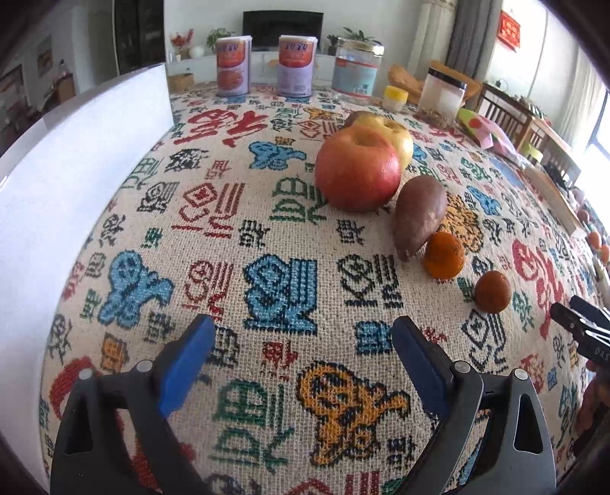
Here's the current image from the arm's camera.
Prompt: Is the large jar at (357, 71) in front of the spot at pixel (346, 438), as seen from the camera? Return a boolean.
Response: False

